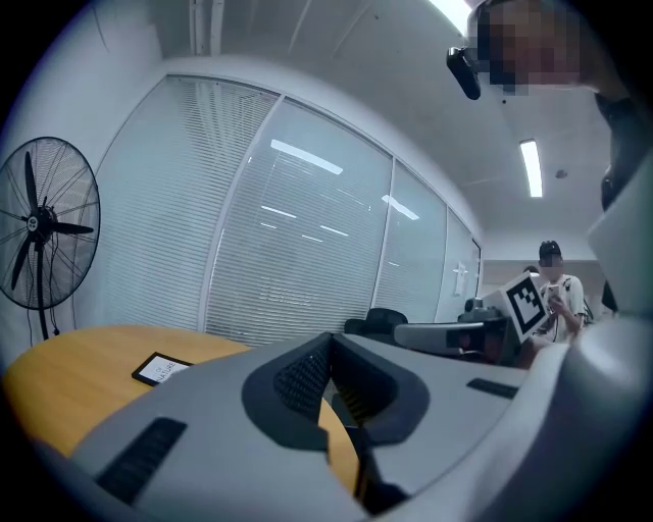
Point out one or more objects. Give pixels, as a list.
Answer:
- person [551,276]

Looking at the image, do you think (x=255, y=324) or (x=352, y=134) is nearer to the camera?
(x=255, y=324)

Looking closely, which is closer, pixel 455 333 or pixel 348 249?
pixel 455 333

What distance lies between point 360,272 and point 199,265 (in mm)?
992

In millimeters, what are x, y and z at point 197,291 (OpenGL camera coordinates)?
(-682, -160, -655)

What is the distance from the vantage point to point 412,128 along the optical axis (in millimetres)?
1417

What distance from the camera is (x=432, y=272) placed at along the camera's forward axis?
1481 mm

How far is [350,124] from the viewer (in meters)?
1.02

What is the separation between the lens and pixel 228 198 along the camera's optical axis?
706mm

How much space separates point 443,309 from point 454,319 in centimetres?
54.3

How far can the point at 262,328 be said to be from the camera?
80.9 cm

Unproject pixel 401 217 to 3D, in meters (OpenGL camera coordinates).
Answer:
(0.650, 0.381, -1.261)

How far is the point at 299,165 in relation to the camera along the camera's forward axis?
88.5 cm

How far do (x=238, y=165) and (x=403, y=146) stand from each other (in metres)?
1.61

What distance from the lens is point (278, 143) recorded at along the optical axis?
2.690 feet

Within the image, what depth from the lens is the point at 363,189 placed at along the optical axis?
3.575ft

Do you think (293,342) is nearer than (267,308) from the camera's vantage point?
Yes

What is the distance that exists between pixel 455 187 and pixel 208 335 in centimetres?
326.4
